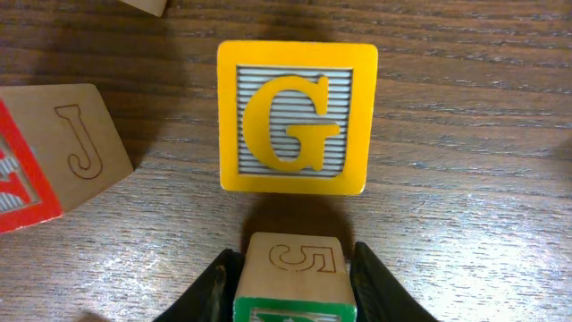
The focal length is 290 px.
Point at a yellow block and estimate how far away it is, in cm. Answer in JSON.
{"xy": [297, 86], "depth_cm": 6.0}
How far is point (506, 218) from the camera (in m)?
0.097
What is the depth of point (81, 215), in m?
0.103
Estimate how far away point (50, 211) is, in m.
0.068
